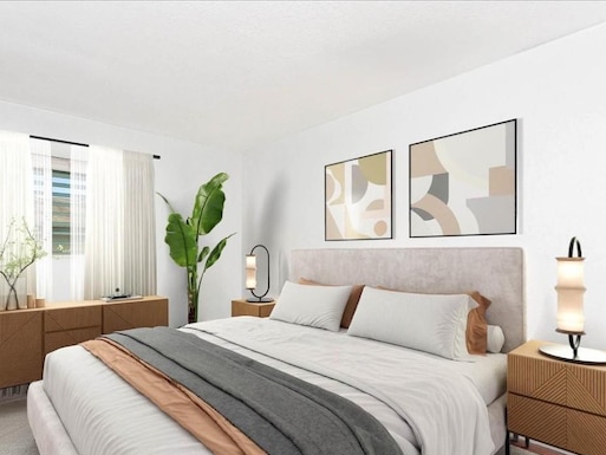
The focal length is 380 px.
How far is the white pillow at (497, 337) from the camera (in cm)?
244.3
